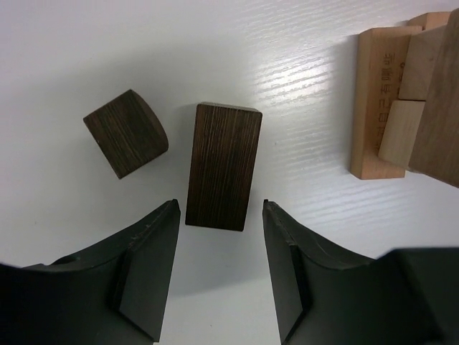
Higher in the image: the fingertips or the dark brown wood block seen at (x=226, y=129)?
the dark brown wood block seen at (x=226, y=129)
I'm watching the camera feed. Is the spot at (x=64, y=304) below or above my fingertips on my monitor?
below
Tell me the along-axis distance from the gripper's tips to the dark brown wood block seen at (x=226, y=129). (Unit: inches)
0.6 inches
